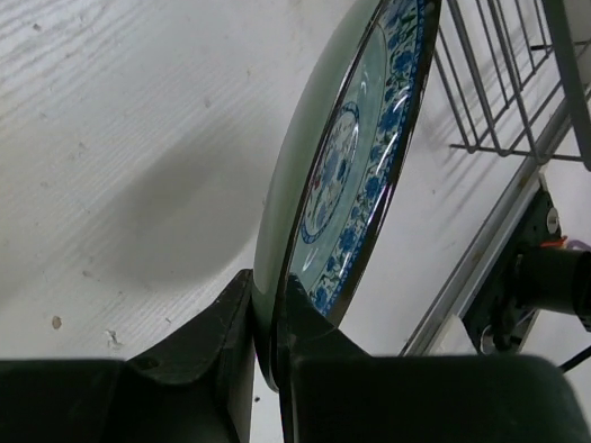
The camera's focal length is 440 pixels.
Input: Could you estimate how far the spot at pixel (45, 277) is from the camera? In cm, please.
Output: 18.6 centimeters
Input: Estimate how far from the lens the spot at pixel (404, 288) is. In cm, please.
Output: 34.5 centimeters
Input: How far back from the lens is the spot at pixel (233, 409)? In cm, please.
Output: 7.4 centimeters
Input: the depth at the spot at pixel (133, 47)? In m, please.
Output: 0.205 meters
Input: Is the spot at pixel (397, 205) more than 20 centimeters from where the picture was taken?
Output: Yes
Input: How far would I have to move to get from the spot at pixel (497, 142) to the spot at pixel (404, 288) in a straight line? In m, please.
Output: 0.141 meters
